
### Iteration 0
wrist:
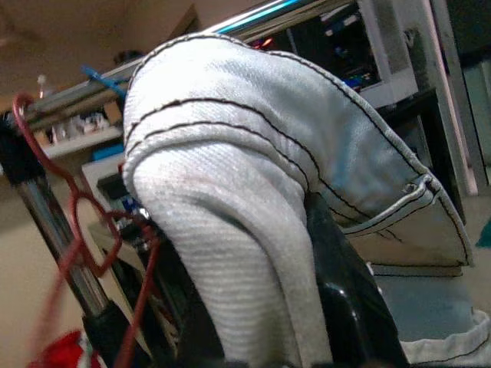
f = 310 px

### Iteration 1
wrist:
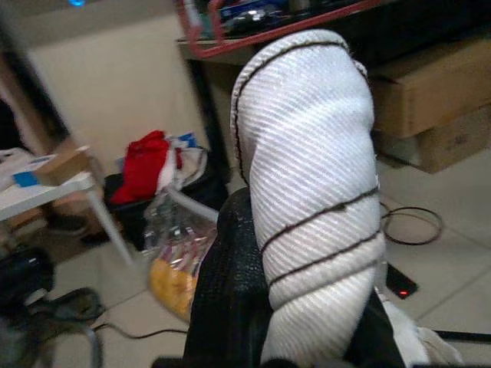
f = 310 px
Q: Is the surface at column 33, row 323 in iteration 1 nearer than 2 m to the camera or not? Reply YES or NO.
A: YES.
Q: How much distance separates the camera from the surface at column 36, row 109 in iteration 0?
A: Roughly 0.266 m from the viewpoint.
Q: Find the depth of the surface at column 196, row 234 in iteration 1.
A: The camera is 1.002 m from the surface at column 196, row 234 in iteration 1.
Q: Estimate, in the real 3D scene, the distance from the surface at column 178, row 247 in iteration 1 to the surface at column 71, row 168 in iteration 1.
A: Close to 0.454 m.
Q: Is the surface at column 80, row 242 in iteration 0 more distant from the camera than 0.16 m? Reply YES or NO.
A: YES.
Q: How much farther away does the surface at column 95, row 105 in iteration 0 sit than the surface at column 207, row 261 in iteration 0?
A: Roughly 0.192 m farther from the camera.
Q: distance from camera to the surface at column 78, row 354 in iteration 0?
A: The camera is 0.941 m from the surface at column 78, row 354 in iteration 0.
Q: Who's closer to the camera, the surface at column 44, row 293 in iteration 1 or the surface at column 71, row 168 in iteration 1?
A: The surface at column 44, row 293 in iteration 1.
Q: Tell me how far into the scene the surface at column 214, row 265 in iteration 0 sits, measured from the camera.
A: Maybe 0.080 m.
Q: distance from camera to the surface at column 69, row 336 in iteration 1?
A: Around 1.009 m.
